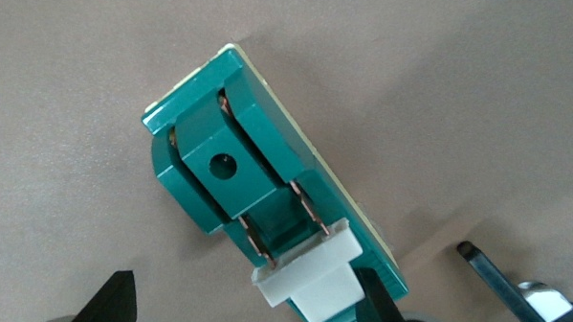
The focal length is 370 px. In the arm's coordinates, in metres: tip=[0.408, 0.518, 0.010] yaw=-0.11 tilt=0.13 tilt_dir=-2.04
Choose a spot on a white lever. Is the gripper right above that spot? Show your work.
White lever: pixel (311, 278)
Spot straight below the gripper: (247, 261)
Offset right in the picture ≈ 0.027 m
Offset up in the picture ≈ 0.020 m (as if seen from straight overhead; perspective puts the point's pixel below the landing spot)
Picture right, in the arm's axes = (cos(yaw), sin(yaw)) = (cos(-0.11), sin(-0.11)) = (0.994, -0.110)
Picture up, in the arm's axes = (-sin(yaw), cos(yaw)) = (0.110, 0.994)
Move = offset right × picture right + offset up × picture up = 0.027 × (0.994, -0.110) + 0.020 × (0.110, 0.994) = (0.029, 0.017) m
Goal = tip + move = (0.408, 0.518) + (0.029, 0.017) = (0.437, 0.535) m
Distance to move = √(0.029² + 0.017²) = 0.034 m
Lined up (within 0.02 m)? 0.034 ≥ 0.02, so no
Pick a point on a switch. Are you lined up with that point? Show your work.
Switch: pixel (248, 159)
Spot straight below the gripper: (247, 261)
Offset right in the picture ≈ 0.006 m
Offset up in the picture ≈ 0.065 m
Picture right, in the arm's axes = (cos(yaw), sin(yaw)) = (cos(-0.11), sin(-0.11)) = (0.994, -0.110)
Picture up, in the arm's axes = (-sin(yaw), cos(yaw)) = (0.110, 0.994)
Move = offset right × picture right + offset up × picture up = 0.006 × (0.994, -0.110) + 0.065 × (0.110, 0.994) = (0.013, 0.064) m
Goal = tip + move = (0.408, 0.518) + (0.013, 0.064) = (0.421, 0.582) m
Distance to move = √(0.013² + 0.064²) = 0.065 m
Lined up (within 0.02 m)? 0.065 ≥ 0.02, so no
